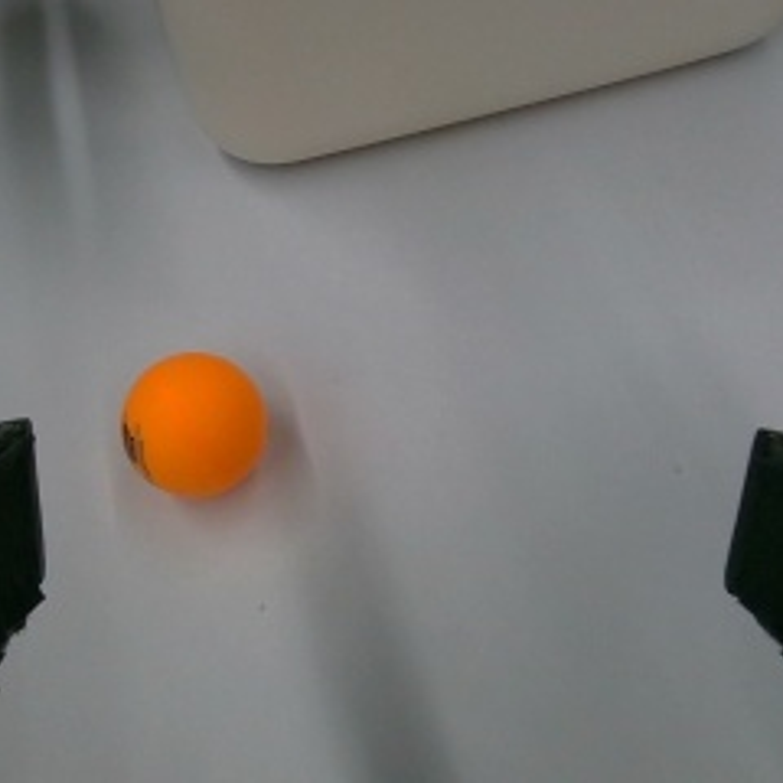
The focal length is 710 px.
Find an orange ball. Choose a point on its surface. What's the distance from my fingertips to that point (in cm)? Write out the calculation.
Where the fingertips would meet: at (368, 432), depth ≈ 11.2 cm
Orange ball: at (194, 406), depth ≈ 18.5 cm
Ahead = object depth − fingertip depth = 18.5 − 11.2 = 7.3 cm
Right of the fingertips ≈ -4.0 cm
Down from the fingertips ≈ -0.3 cm
Distance = √(ahead² + right² + down²) = √(7.3² + (-4.0)² + (-0.3)²) = 8.3 cm
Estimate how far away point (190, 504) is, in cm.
20.9
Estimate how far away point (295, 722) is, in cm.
18.0
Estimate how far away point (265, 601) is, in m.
0.194
